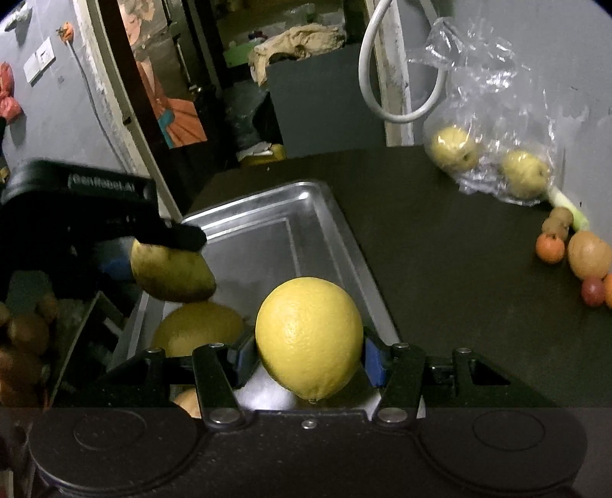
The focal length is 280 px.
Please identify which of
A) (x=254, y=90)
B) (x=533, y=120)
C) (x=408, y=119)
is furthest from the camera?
(x=254, y=90)

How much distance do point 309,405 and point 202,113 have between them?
153.2cm

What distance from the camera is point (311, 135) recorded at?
1.002 meters

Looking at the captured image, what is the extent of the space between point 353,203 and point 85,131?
33.55 inches

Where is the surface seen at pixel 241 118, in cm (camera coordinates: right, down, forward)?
(-38.6, -80.8, 139.7)

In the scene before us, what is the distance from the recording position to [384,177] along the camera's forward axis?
338 millimetres

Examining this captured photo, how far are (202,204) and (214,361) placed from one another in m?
0.342

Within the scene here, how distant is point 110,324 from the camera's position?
1017 mm

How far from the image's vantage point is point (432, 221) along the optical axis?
26.4cm

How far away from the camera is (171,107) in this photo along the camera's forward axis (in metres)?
1.293

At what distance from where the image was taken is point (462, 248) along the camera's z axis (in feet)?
0.758

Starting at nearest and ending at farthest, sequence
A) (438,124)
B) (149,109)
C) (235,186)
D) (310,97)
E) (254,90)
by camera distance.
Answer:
(438,124)
(235,186)
(149,109)
(310,97)
(254,90)

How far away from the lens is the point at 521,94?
0.201m

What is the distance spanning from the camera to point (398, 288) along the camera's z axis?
0.706 ft

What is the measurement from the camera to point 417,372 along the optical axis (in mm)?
76

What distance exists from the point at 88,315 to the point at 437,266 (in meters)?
1.159

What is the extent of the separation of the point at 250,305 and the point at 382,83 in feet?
1.989

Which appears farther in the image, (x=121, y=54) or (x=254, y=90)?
(x=254, y=90)

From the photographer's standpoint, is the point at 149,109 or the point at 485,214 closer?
the point at 485,214

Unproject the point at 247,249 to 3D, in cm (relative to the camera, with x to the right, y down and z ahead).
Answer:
(-6.5, -1.7, 28.4)

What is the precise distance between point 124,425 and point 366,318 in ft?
0.551

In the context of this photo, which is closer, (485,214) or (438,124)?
(485,214)

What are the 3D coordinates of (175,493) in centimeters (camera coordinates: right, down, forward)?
(-2.2, 3.6, 3.1)
